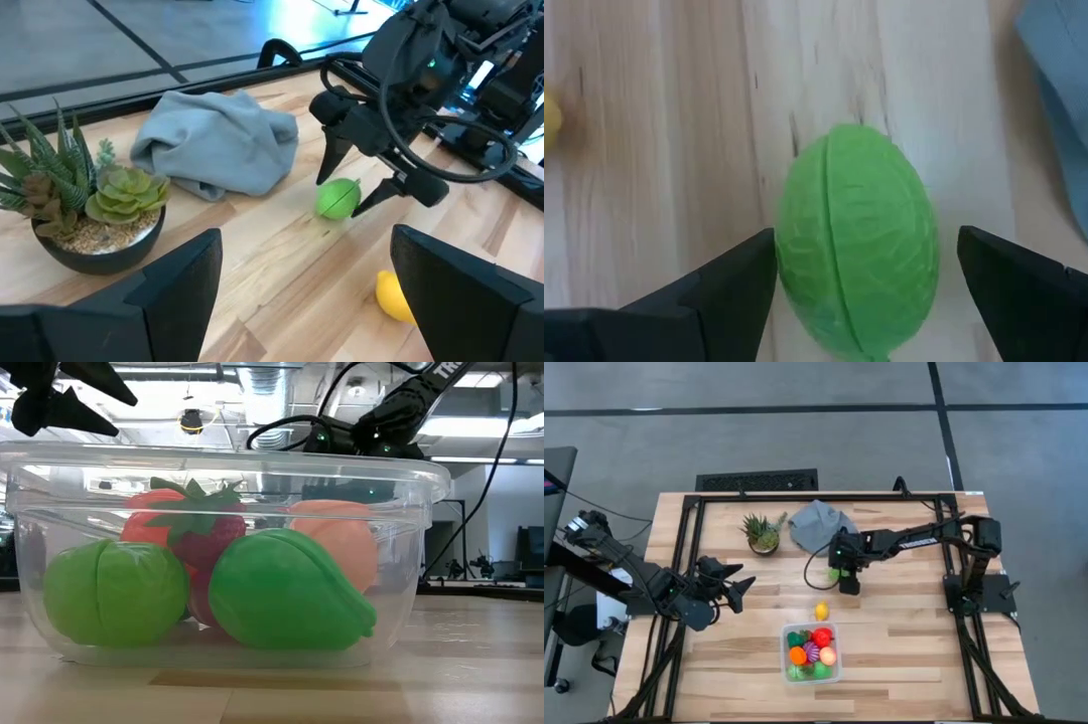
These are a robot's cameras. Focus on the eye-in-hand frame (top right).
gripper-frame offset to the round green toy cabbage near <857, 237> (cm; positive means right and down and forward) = -1, -1, -2
